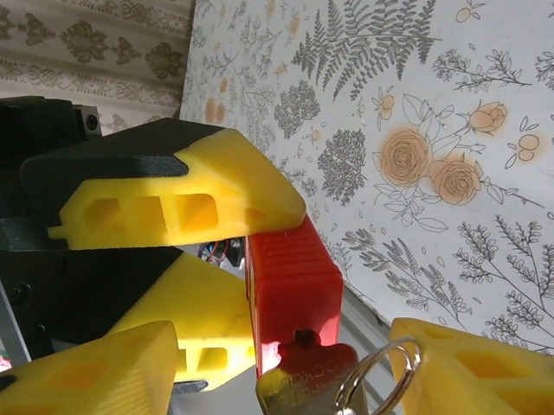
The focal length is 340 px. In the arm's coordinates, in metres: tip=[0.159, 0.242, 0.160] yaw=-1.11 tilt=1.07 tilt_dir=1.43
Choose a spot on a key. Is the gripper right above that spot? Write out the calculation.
Key: pixel (299, 387)
Where the gripper would land: (519, 283)
Gap right in the picture ≈ 0.019 m (measured in the arm's xy plane; from this camera angle, the point appears left of the landing spot)
Gap up in the picture ≈ -0.005 m
Picture right, in the arm's axes = (cos(yaw), sin(yaw)) = (cos(-1.11), sin(-1.11)) = (0.445, -0.896)
Picture up, in the arm's axes = (-sin(yaw), cos(yaw)) = (0.896, 0.445)
Move = gap right × picture right + gap up × picture up = 0.019 × (0.445, -0.896) + (-0.005) × (0.896, 0.445) = (0.004, -0.019) m
New position = tip + move = (0.159, 0.242) + (0.004, -0.019) = (0.163, 0.223) m
Distance to move = √(0.004² + (-0.019)²) = 0.019 m
Lined up (within 0.02 m)? 0.019 < 0.02, so yes
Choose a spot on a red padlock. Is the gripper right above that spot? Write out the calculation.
Red padlock: pixel (293, 281)
Where the gripper would land: (519, 283)
Gap right in the picture ≈ 0.018 m (measured in the arm's xy plane; from this camera angle, the point appears left of the landing spot)
Gap up in the picture ≈ 0.018 m
Picture right, in the arm's axes = (cos(yaw), sin(yaw)) = (cos(-1.11), sin(-1.11)) = (0.445, -0.896)
Picture up, in the arm's axes = (-sin(yaw), cos(yaw)) = (0.896, 0.445)
Move = gap right × picture right + gap up × picture up = 0.018 × (0.445, -0.896) + 0.018 × (0.896, 0.445) = (0.024, -0.008) m
New position = tip + move = (0.159, 0.242) + (0.024, -0.008) = (0.183, 0.234) m
Distance to move = √(0.024² + (-0.008)²) = 0.025 m
Lined up (within 0.02 m)? 0.025 ≥ 0.02, so no
